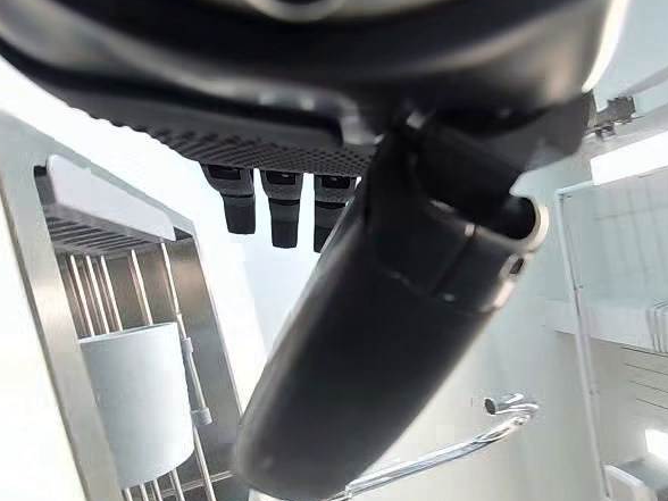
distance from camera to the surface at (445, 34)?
4.2 cm.
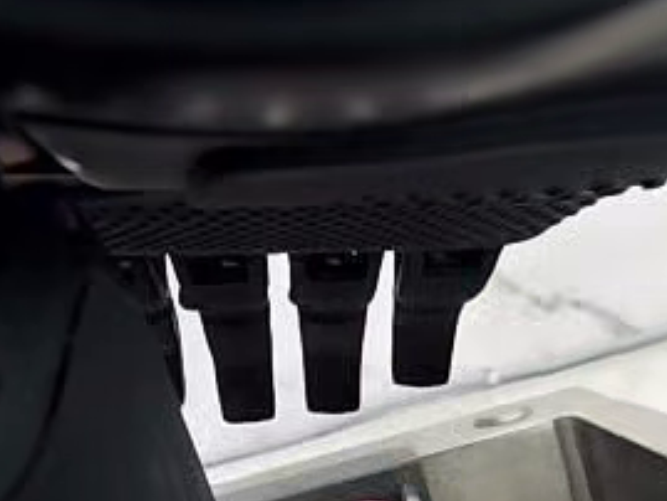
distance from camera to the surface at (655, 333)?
48.1 cm.
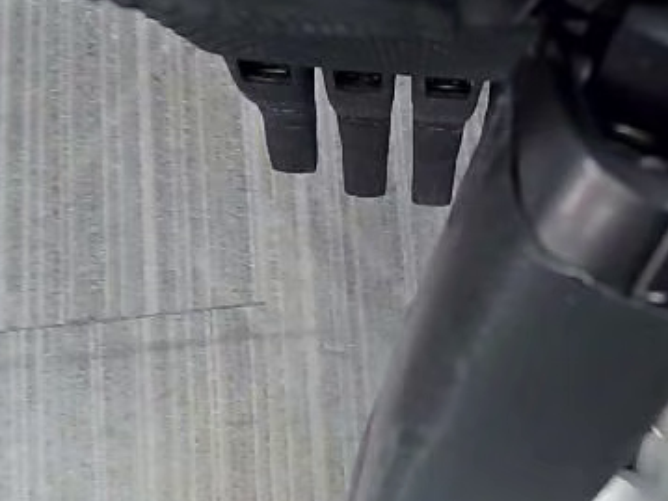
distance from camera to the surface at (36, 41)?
71.5 cm.
